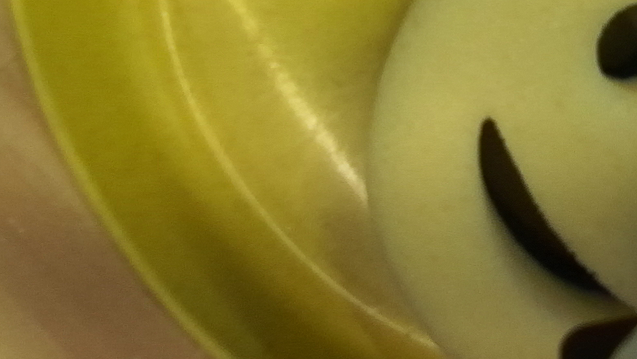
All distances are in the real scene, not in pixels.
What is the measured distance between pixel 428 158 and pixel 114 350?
9.6cm

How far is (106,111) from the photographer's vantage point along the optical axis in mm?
178

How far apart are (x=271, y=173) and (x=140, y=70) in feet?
0.109

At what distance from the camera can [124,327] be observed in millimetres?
209

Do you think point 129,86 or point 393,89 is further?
point 129,86

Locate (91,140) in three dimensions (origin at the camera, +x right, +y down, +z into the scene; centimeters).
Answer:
(-4.1, -0.8, 17.5)

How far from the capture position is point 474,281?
0.153 m

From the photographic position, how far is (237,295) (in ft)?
0.608

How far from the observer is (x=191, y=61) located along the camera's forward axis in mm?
186

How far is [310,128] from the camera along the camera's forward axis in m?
0.186

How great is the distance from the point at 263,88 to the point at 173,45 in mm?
20

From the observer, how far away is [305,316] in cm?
19.0

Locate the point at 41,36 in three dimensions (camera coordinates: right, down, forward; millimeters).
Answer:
(-49, -26, 169)

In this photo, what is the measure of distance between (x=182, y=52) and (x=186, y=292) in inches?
1.89

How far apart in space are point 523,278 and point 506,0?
0.162 feet

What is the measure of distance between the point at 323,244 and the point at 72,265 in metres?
0.056

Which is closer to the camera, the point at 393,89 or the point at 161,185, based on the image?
the point at 393,89

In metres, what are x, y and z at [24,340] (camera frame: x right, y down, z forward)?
(-0.063, 0.035, 0.213)

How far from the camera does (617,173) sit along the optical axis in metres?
0.146

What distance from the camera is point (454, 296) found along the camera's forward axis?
0.507ft
